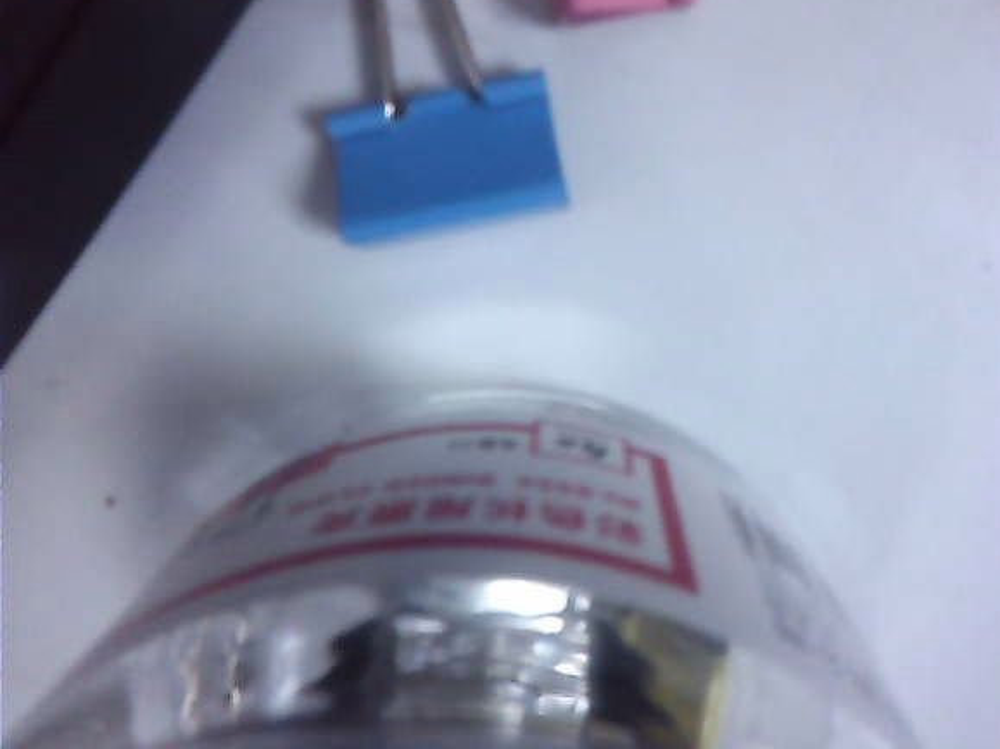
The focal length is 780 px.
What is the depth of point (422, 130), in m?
0.09
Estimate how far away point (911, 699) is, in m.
0.11
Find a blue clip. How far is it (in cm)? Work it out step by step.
Position in the image: (462, 157)
Edge pixels: (338, 176), (552, 138)
Apparent size = √((552 − 338)² + (176 − 138)²) = 217 px
Real size ≈ 2.4 cm
Distance from the camera = focal length × real size / apparent size = 780 × 2.4 / 217 = 8.6 cm
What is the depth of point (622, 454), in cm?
8.7
